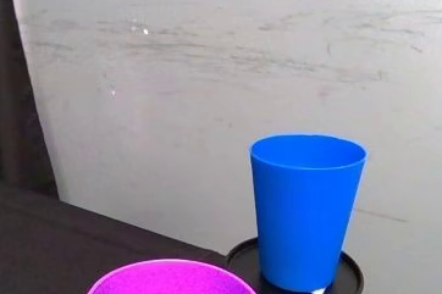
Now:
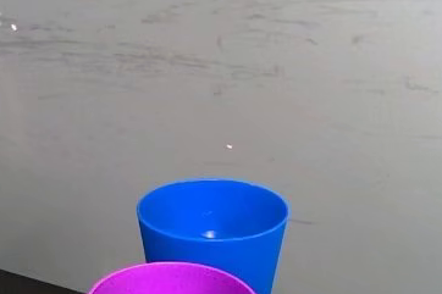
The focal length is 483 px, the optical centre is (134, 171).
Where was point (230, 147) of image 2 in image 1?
hidden
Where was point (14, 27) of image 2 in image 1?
[145, 32]
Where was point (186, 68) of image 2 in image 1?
[295, 71]
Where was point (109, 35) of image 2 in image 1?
[228, 40]
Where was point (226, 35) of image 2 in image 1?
[335, 42]
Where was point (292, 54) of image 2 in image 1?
[396, 60]
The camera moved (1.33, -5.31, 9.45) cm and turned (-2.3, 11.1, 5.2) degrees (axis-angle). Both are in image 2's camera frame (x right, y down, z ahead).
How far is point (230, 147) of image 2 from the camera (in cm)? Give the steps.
Match in image 1: hidden, so can't triangulate
Estimated depth ≈ 60.0 cm
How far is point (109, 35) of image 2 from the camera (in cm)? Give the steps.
Match in image 1: (228, 40)
Lens distortion: small
With the camera's turn undone = (228, 40) rotated by (2.3, -11.1, -5.2) degrees = (121, 17)
Disparity in y = 17 − 35 = -18 px
Pixels from centre = 17 − 171 = -154 px
Depth = (focal length × move down − pixels from centre × move ahead) ÷ disparity = (483 × (-5.31) − (-154) × 9.45) ÷ (-18) = (-2564.73 − (-1455.3)) ÷ (-18) = -1109.43 ÷ (-18) = 61.6 cm
